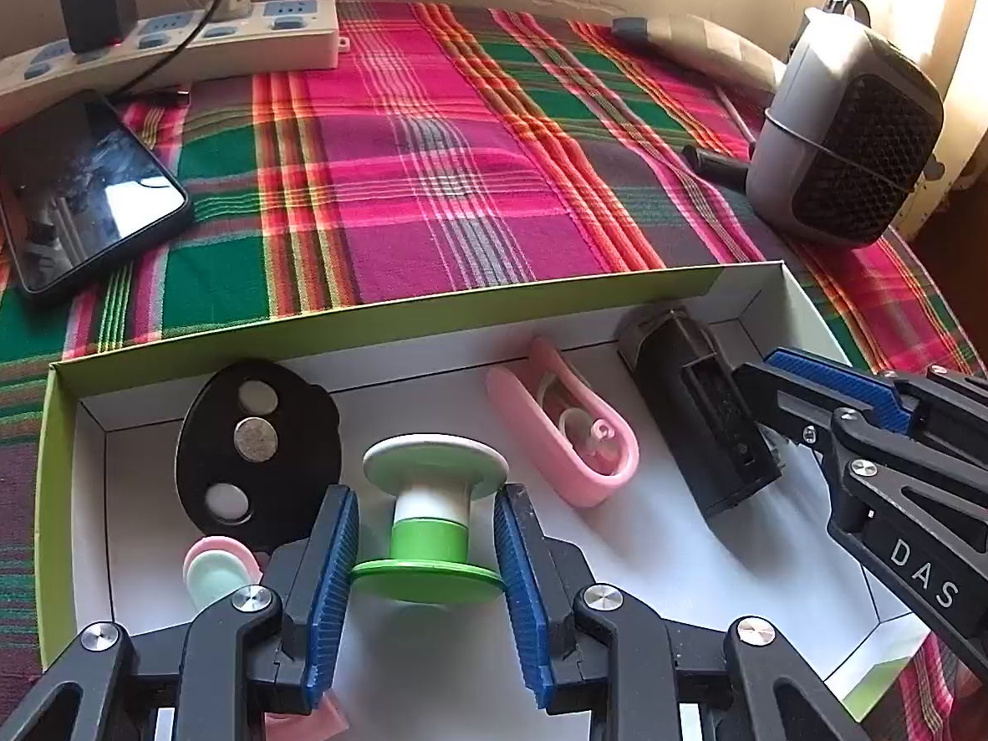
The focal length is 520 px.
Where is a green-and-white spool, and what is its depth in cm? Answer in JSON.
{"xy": [430, 512], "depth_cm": 10.6}
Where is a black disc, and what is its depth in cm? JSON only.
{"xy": [259, 445], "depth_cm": 11.0}
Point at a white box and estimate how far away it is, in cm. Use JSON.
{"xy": [719, 282], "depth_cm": 15.7}
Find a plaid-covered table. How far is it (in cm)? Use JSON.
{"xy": [426, 177], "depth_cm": 20.9}
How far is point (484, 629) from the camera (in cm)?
11.6
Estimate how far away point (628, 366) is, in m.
0.163
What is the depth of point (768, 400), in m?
0.131
